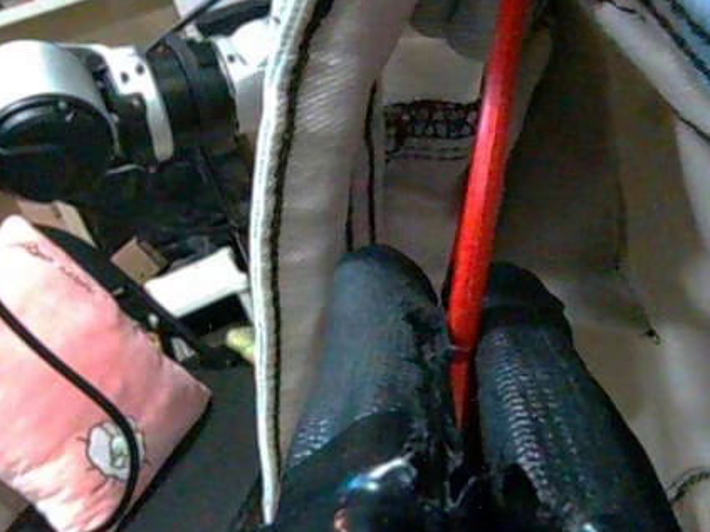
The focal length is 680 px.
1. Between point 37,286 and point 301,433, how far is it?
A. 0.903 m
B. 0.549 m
A
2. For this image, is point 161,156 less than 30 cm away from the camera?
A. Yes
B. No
B
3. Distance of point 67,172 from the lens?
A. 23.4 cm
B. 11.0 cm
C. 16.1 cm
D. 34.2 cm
D
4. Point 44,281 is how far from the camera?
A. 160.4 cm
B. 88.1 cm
B
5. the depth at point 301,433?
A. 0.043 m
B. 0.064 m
B
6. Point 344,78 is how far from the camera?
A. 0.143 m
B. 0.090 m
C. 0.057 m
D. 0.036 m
B
